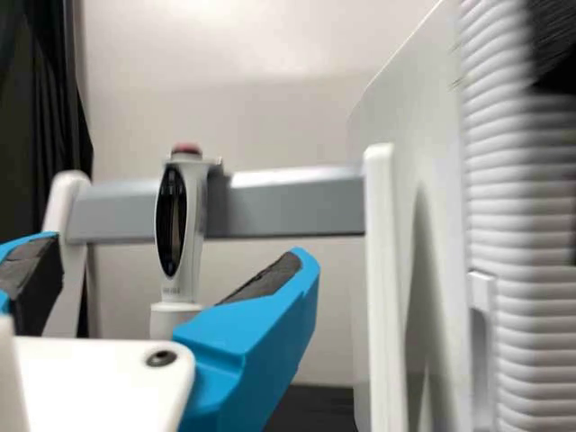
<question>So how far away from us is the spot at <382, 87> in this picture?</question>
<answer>around 36.9 centimetres</answer>
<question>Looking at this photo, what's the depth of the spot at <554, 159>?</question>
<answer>around 17.7 centimetres</answer>
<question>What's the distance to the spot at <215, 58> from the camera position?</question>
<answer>around 105.5 centimetres</answer>
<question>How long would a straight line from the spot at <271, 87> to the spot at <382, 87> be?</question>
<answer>around 69.1 centimetres</answer>
